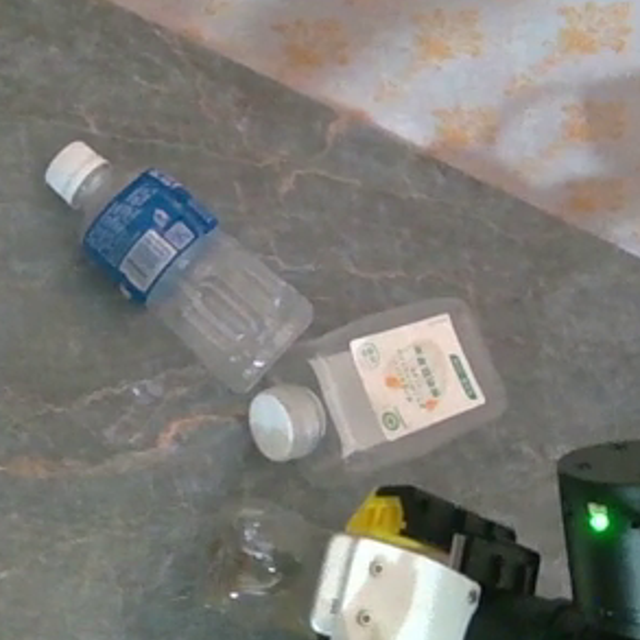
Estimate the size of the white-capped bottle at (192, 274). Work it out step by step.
Actual size ≈ 16.0 cm
Edge pixels: (59, 153), (280, 355)
Size in the image = √((280 - 59)² + (355 - 153)²) = 299 px
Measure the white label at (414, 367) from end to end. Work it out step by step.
Actual size ≈ 6.0 cm
Edge pixels: (398, 327), (436, 423)
Size in the image = √((436 - 398)² + (423 - 327)²) = 103 px
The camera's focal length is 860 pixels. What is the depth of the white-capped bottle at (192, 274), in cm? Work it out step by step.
Depth = focal length × actual size / size in the image = 860 × 16.0 / 299 = 46.0 cm
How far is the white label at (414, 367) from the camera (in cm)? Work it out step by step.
Depth = focal length × actual size / size in the image = 860 × 6.0 / 103 = 50.1 cm
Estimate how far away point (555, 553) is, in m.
0.583
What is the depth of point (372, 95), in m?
0.637
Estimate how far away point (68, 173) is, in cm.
46.0
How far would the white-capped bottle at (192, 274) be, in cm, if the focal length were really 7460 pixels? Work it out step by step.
Depth = focal length × actual size / size in the image = 7460 × 16.0 / 299 = 399.2 cm
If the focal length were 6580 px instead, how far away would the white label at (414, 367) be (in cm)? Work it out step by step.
Depth = focal length × actual size / size in the image = 6580 × 6.0 / 103 = 383.3 cm
